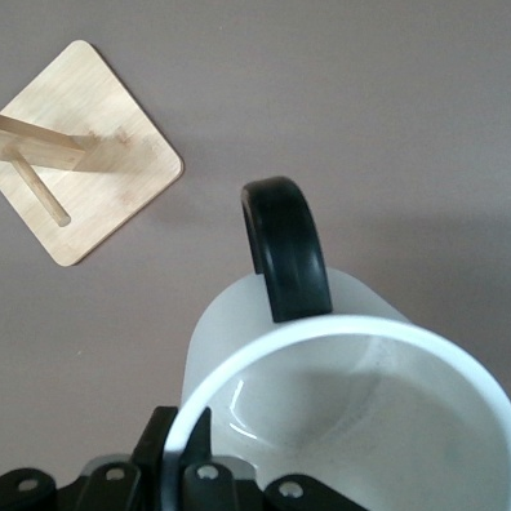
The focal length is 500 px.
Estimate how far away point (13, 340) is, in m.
0.53
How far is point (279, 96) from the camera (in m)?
0.46
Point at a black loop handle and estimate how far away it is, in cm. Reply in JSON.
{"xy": [287, 252], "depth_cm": 12.9}
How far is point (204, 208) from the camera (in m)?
0.48
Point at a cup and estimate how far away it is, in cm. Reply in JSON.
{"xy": [321, 383], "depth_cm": 20.6}
